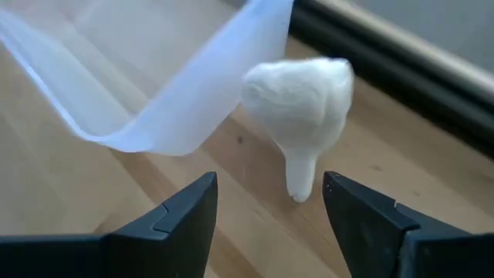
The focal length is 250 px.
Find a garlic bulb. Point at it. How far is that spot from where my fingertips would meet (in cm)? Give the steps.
Where the fingertips would meet: pixel (276, 182), depth ≈ 10.9 cm
Garlic bulb: pixel (300, 104), depth ≈ 10.4 cm
Ahead = object depth − fingertip depth = 10.4 − 10.9 = -0.5 cm
Right of the fingertips ≈ 1.0 cm
Down from the fingertips ≈ -3.3 cm
Total distance = √(ahead² + right² + down²) = √((-0.5)² + 1.0² + (-3.3)²) = 3.5 cm
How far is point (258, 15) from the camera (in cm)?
10.9
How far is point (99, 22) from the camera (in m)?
0.206
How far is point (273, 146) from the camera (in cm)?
15.0
